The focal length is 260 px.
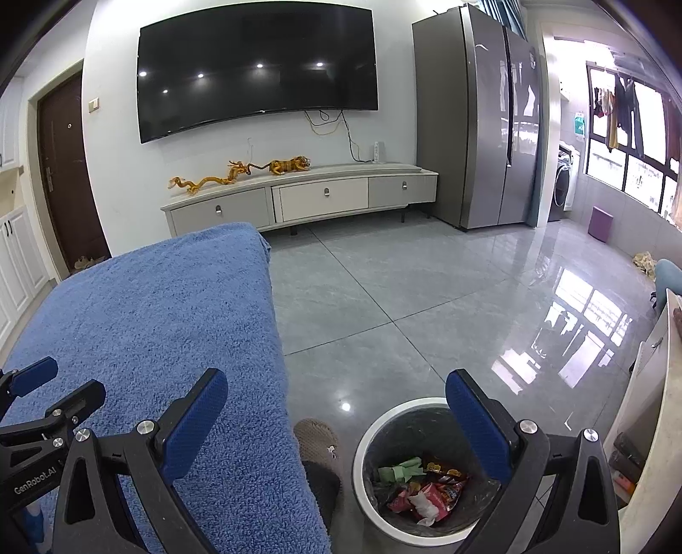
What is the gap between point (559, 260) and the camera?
4.537ft

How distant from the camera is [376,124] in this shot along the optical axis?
158.0cm

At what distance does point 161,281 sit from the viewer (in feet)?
1.10

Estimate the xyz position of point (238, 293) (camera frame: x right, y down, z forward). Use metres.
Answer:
(-0.118, -0.004, 0.299)

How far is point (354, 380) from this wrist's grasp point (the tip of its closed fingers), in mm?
652

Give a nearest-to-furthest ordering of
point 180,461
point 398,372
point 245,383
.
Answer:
point 180,461 < point 245,383 < point 398,372

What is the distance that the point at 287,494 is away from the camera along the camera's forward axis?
12.4cm

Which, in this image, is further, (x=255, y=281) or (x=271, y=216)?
(x=271, y=216)

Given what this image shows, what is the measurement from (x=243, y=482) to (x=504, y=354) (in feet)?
3.03

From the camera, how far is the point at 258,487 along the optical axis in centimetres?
12.5

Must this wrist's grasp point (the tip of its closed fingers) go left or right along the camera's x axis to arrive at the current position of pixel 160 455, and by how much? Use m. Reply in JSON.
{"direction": "left", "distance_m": 0.054}

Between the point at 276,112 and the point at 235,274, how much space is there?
1506mm

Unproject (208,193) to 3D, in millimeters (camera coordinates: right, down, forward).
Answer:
(-696, -560, 1216)

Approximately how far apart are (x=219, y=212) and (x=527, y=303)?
1645 mm

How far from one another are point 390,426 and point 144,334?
1.235ft

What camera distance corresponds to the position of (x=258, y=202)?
4.419 feet

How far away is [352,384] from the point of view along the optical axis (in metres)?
0.73

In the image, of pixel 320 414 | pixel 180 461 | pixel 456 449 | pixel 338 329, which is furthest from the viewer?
pixel 338 329

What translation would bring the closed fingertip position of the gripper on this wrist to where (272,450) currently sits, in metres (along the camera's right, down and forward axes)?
(-0.044, 0.065, 0.019)

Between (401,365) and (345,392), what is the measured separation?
7.90 inches

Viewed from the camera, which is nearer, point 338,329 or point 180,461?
point 180,461

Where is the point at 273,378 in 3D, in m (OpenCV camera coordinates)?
(-0.052, 0.067, 0.207)

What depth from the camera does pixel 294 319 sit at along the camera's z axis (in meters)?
0.98

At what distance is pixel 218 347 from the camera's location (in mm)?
228

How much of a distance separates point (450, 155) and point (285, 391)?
6.126 feet

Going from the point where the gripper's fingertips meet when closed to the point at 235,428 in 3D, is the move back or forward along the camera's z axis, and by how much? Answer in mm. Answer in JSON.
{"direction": "forward", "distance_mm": 32}
